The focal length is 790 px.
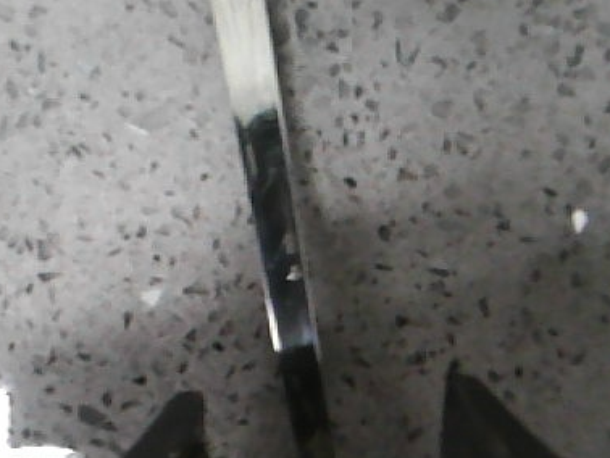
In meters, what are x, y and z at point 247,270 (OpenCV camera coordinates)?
(-0.010, 0.007, 0.133)

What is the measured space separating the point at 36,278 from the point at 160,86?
3.8 cm

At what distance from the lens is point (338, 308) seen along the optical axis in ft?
0.437

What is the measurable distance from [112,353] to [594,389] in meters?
0.081

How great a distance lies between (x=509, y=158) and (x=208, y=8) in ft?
0.182

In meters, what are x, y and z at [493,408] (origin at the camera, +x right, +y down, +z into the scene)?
(0.024, 0.023, 0.102)

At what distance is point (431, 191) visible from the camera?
0.132 meters

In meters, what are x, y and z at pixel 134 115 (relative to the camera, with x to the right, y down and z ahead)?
(-0.028, -0.019, 0.131)

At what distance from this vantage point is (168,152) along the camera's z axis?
0.431ft

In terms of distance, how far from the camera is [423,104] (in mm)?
131

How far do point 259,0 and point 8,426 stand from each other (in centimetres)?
8.1

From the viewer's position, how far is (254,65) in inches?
5.04

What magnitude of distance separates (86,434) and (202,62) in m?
0.065

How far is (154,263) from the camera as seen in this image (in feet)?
0.434

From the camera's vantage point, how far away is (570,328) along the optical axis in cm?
13.4

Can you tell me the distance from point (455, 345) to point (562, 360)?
0.060ft

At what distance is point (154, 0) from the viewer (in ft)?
0.426

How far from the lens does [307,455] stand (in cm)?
13.2
